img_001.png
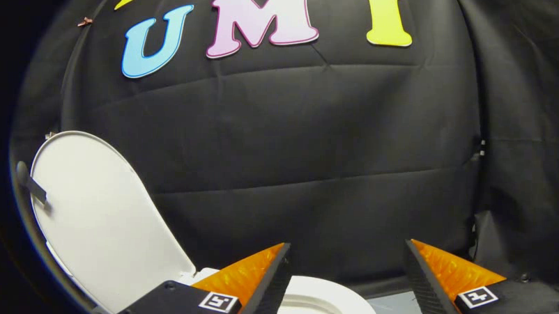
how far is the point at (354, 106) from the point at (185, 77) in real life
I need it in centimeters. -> It's about 53.9 centimeters.
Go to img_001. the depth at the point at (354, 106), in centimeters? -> Approximately 60.8 centimeters.
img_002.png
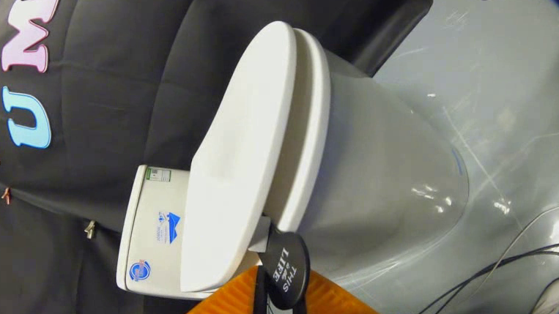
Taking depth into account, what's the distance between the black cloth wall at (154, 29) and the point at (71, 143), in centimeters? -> I'd say 57.7 centimeters.
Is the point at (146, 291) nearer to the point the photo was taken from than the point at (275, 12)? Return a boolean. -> True
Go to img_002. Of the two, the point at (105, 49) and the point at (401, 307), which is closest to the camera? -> The point at (401, 307).
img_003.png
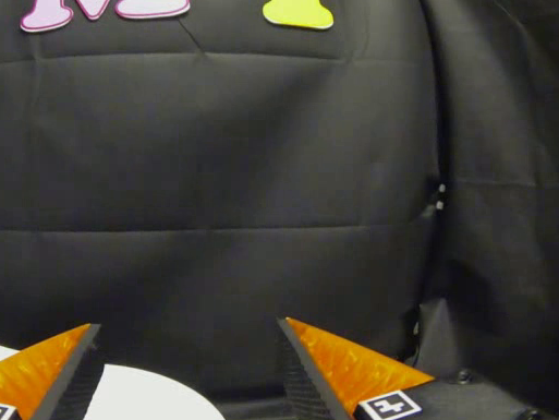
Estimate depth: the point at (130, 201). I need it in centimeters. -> It's roughly 61.0 centimeters from the lens.
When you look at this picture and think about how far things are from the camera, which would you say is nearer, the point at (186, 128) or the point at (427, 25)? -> The point at (186, 128) is in front.
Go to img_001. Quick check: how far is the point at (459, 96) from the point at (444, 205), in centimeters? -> ~44.7 centimeters
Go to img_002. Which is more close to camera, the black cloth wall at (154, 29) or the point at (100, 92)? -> The black cloth wall at (154, 29) is the nearer one.
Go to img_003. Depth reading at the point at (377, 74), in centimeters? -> The camera is 72.1 centimeters from the point at (377, 74).
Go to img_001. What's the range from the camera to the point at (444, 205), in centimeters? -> The camera is 61.6 centimeters from the point at (444, 205).
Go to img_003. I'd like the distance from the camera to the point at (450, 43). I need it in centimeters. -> Depth: 70.0 centimeters.
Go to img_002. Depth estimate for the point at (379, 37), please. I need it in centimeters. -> I'd estimate 61.4 centimeters.
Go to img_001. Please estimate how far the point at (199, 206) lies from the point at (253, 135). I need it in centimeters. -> Roughly 31.2 centimeters in a straight line.
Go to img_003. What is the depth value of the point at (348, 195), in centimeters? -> 73.2 centimeters from the camera.
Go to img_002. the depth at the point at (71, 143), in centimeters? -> 64.3 centimeters, roughly.
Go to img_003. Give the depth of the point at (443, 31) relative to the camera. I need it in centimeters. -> The point at (443, 31) sits about 70.6 centimeters away.
